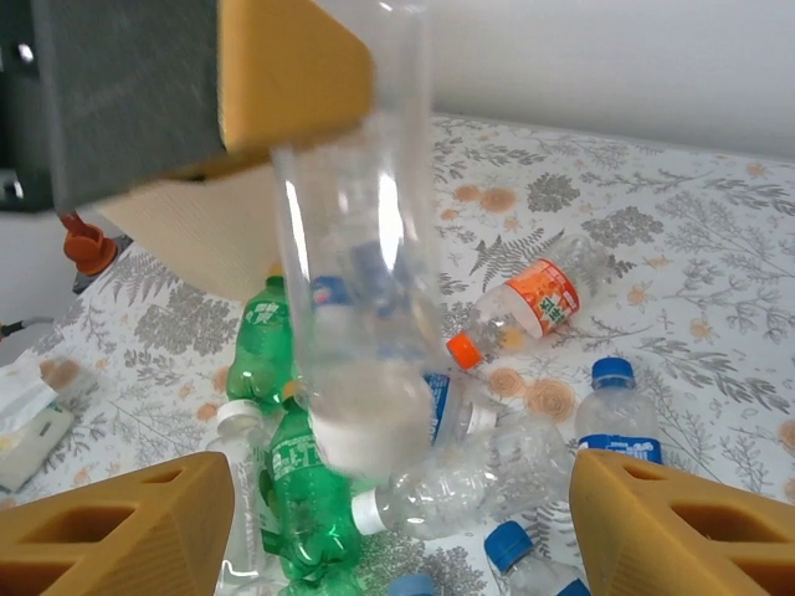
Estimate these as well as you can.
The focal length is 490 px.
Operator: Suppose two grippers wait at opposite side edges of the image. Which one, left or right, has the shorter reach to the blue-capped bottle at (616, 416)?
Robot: Right
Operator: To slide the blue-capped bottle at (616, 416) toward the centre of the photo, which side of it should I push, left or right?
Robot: Right
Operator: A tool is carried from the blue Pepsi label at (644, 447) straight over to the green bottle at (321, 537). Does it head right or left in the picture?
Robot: Left
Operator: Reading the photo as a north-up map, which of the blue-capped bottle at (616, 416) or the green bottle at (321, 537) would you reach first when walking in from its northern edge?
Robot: The blue-capped bottle
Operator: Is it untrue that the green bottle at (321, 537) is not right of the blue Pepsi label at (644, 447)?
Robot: No
